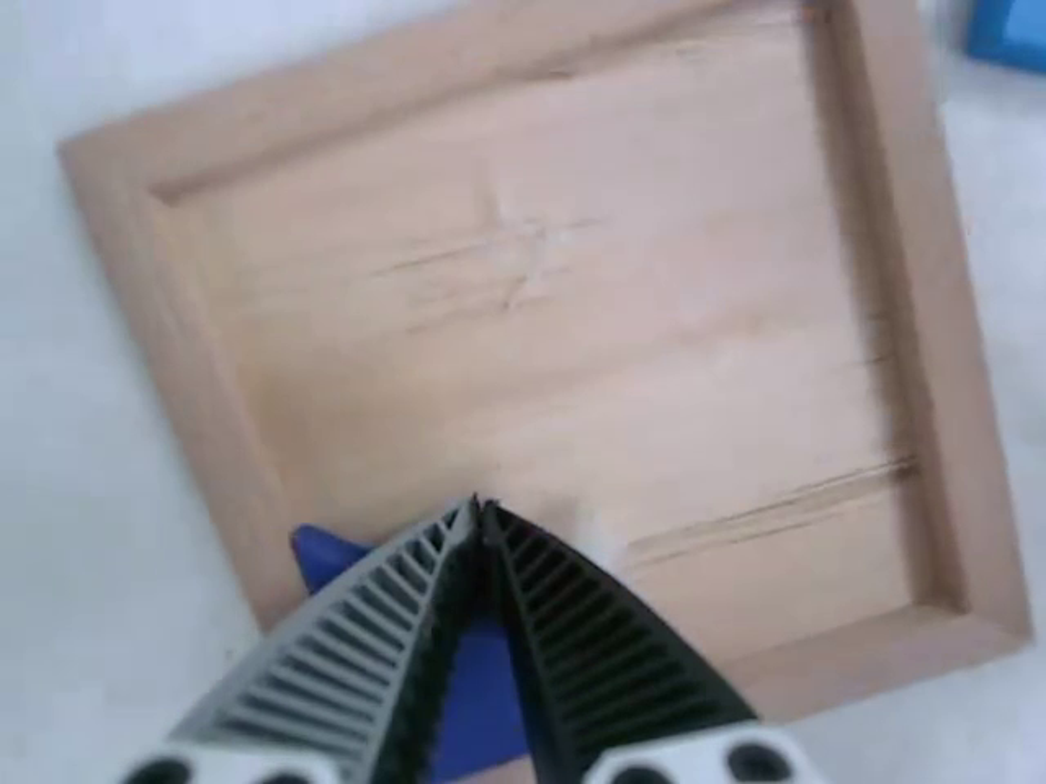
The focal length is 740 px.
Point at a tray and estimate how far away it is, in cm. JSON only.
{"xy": [178, 325], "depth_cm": 11.4}
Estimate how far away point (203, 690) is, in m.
0.126
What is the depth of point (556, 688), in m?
0.088
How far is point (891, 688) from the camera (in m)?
0.130
